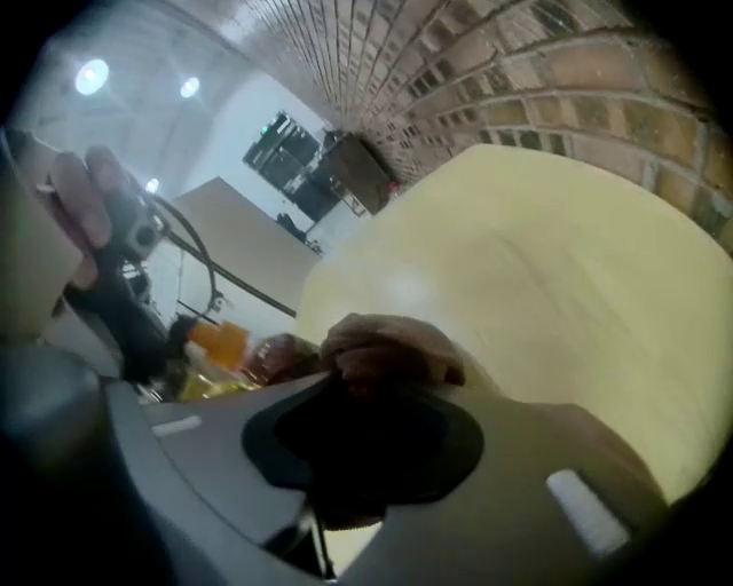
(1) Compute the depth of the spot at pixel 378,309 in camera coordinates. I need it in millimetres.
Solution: It's roughly 238 millimeters from the lens.
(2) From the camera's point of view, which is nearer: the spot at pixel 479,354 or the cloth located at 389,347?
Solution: I'd say the cloth located at 389,347.
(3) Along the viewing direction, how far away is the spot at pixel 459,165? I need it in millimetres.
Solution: Close to 313 millimeters.
